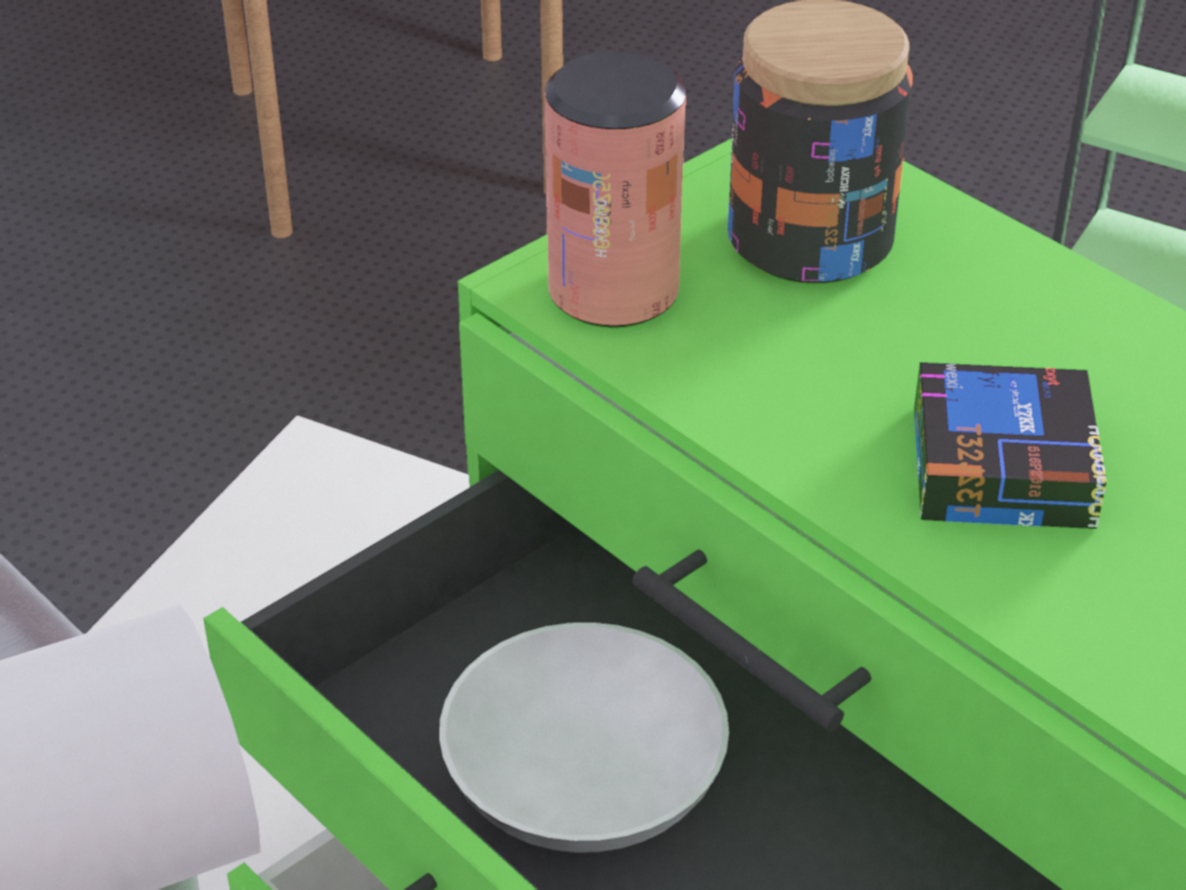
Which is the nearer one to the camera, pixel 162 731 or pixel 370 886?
pixel 162 731

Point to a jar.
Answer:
(818,140)

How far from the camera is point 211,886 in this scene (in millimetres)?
1266

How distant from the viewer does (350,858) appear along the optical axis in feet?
3.996

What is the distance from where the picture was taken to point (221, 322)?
2690 millimetres

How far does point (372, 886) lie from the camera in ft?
4.096

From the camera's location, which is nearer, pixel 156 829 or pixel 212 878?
pixel 156 829

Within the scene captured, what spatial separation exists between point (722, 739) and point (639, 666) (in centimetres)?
7.6

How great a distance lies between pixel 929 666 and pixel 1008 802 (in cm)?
6.8

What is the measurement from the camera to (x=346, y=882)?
1227 millimetres

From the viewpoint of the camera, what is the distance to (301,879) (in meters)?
1.194

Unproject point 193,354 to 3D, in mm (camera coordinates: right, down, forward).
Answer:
(-502, -114, 2640)

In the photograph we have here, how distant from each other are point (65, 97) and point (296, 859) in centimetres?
215.4

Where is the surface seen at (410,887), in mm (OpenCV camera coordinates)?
(-83, 202, 960)

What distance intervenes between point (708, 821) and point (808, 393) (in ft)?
0.724

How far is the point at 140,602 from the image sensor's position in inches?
57.08

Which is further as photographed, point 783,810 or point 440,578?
point 440,578

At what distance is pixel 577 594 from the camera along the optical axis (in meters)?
1.167

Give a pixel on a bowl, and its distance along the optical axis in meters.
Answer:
[583,736], 1.082 meters
